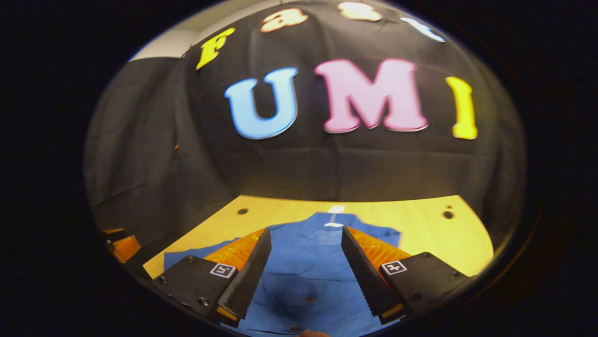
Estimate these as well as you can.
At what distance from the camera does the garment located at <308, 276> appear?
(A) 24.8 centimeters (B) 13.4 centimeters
A
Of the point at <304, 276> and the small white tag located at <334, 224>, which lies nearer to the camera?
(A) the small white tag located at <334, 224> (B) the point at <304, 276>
B
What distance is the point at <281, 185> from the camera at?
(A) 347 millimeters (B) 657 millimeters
B
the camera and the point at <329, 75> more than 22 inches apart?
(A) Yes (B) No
B
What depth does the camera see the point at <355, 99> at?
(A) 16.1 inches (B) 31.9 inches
A
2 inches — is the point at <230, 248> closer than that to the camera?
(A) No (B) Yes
A
